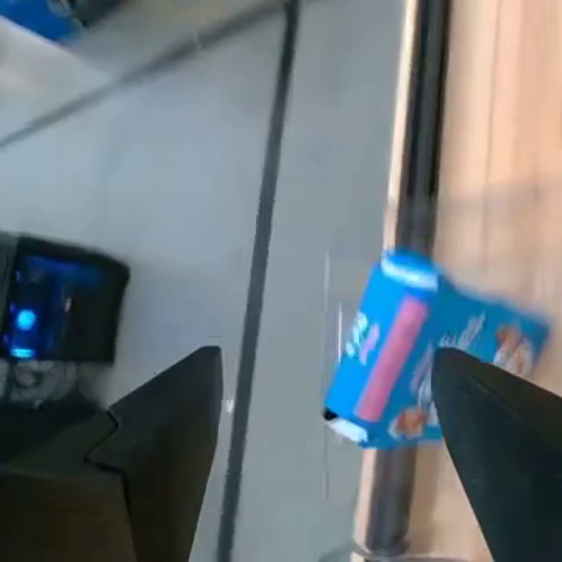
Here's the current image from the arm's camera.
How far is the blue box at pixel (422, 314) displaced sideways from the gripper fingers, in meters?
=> Right: 0.045 m
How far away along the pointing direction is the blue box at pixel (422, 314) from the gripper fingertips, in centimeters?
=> 9.2 cm
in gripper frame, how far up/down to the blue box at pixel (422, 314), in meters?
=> Down: 0.025 m
